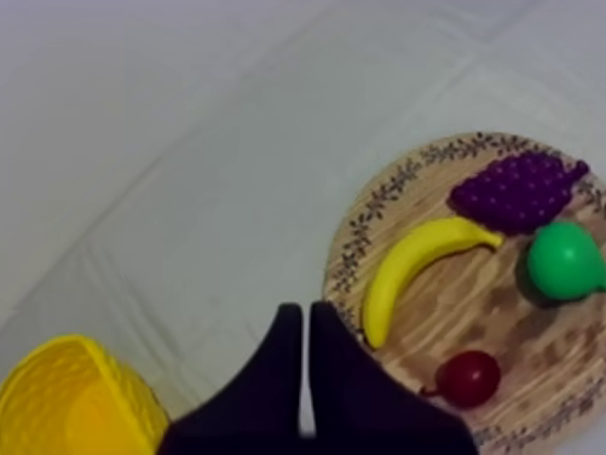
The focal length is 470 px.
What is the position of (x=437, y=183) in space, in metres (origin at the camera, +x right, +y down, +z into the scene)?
(0.138, -0.046, 0.468)

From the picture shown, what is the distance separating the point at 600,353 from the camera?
364mm

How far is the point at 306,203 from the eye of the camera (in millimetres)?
499

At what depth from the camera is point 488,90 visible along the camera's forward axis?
0.509 m

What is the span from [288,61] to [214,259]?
0.277 meters

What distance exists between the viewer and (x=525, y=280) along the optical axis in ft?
1.370

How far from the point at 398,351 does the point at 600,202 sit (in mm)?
264

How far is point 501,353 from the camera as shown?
0.396 meters

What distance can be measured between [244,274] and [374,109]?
0.784 ft

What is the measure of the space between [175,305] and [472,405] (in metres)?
0.317

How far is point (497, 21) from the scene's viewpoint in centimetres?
54.6

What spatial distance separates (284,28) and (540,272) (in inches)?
16.91

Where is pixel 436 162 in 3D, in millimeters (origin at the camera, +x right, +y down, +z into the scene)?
(139, -68, 475)

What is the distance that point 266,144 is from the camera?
0.540 m

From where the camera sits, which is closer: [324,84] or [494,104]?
[494,104]

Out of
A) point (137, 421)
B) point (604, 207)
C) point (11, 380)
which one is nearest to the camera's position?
point (137, 421)

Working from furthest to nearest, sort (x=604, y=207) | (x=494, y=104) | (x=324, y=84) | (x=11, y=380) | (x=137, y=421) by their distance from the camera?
(x=324, y=84) → (x=494, y=104) → (x=604, y=207) → (x=11, y=380) → (x=137, y=421)

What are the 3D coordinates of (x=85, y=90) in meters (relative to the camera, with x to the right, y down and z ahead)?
(-0.232, -0.147, 0.445)

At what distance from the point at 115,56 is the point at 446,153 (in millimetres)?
367

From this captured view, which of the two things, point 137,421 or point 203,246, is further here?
point 203,246

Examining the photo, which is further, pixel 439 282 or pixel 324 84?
pixel 324 84

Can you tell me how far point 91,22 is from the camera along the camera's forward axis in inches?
15.93

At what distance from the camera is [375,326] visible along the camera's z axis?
1.338 feet
